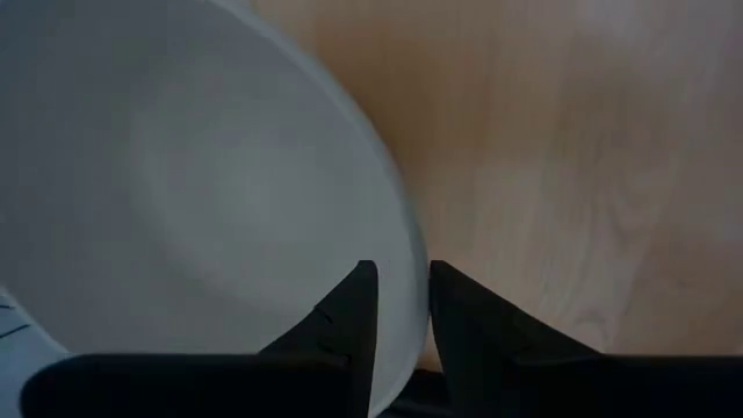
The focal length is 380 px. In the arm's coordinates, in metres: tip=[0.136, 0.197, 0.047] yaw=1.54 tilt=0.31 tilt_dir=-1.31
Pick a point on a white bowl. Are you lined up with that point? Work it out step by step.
White bowl: at (174, 199)
Where the gripper would land: (438, 205)
Error right in the picture ~ -0.119 m
Error up in the picture ~ -0.005 m
Picture right, in the arm's axes = (cos(yaw), sin(yaw)) = (cos(1.54), sin(1.54)) = (0.031, 1.000)
Picture up, in the arm's axes = (-sin(yaw), cos(yaw)) = (-1.000, 0.031)
Move = error right * picture right + error up * picture up = -0.119 * (0.031, 1.000) + (-0.005) * (-1.000, 0.031) = (0.001, -0.119) m
New position = tip + move = (0.136, 0.197) + (0.001, -0.119) = (0.137, 0.078) m
Distance to move = sqrt(0.001**2 + (-0.119)**2) = 0.119 m
Lined up (within 0.02 m)? 0.119 >= 0.02, so no
